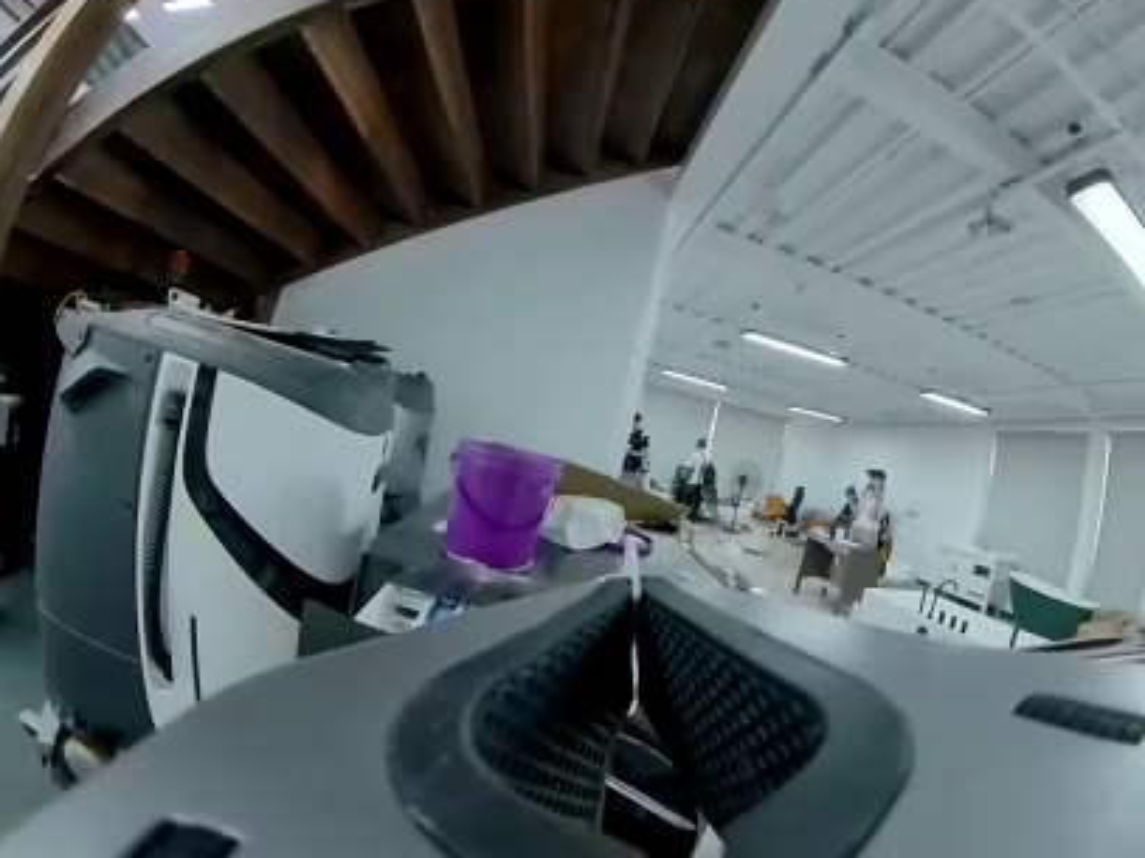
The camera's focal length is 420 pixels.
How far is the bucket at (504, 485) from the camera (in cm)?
60.4
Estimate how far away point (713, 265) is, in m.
3.262
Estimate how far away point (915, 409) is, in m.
4.819
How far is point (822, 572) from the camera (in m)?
4.233
